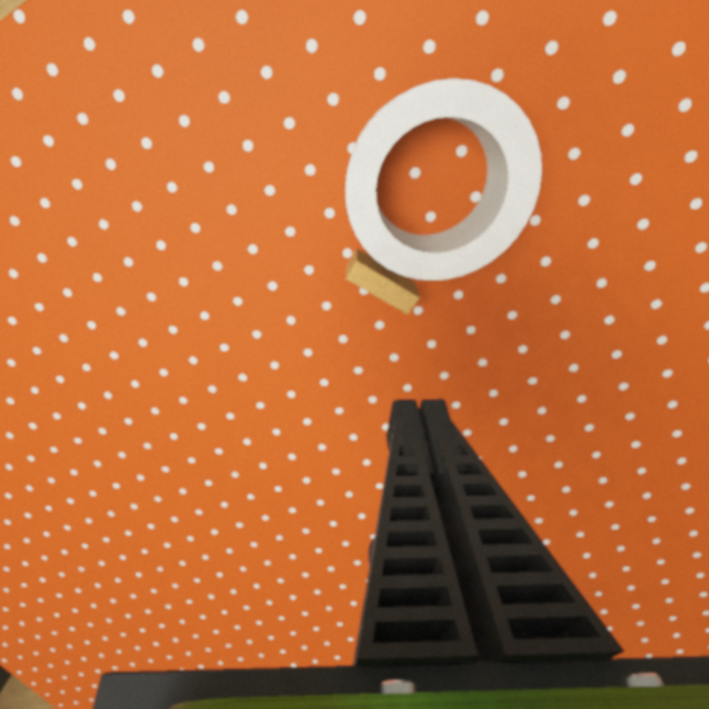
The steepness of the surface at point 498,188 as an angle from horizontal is 90°.
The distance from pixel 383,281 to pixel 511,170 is 10.0 cm.
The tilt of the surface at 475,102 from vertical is 90°.
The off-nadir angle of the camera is 28°.
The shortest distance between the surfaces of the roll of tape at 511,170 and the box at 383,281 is 1.0 cm.
